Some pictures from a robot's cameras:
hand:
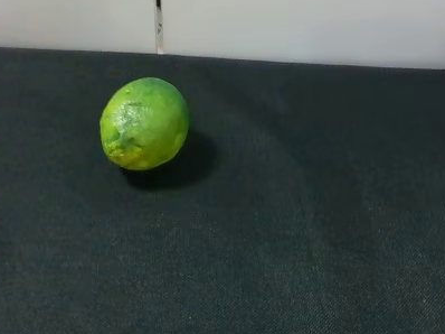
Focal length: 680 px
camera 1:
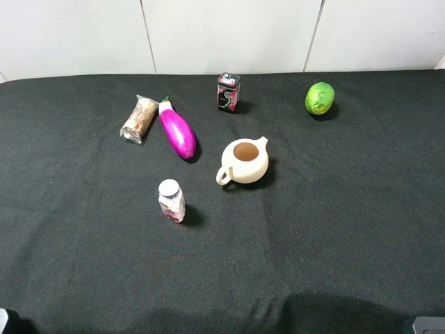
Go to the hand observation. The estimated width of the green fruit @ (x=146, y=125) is 68 mm.
